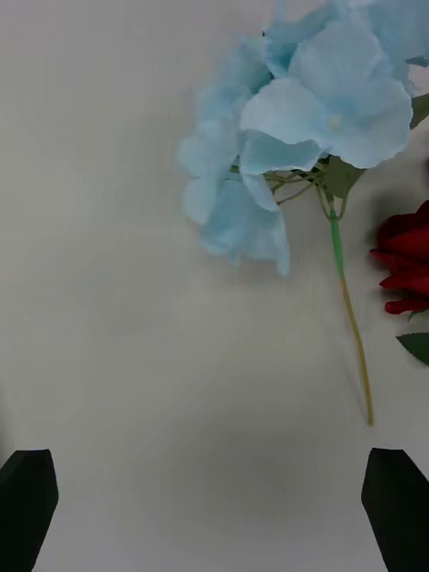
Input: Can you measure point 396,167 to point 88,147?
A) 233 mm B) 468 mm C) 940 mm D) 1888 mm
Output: A
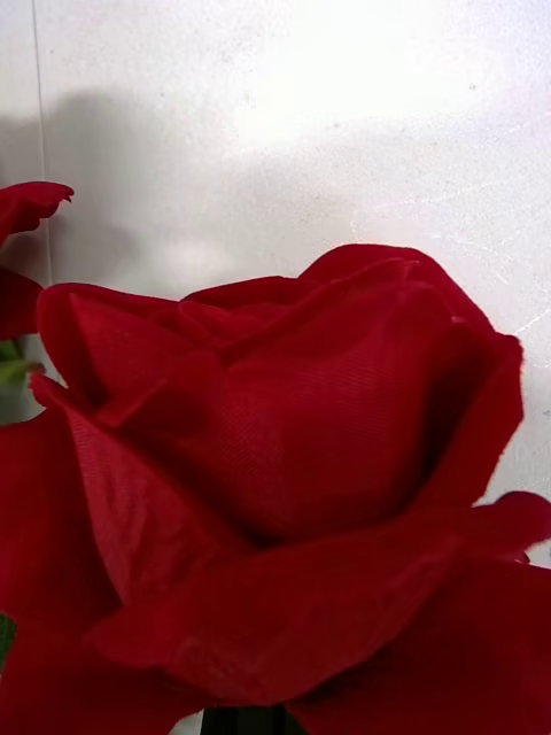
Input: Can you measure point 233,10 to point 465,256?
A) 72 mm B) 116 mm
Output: A
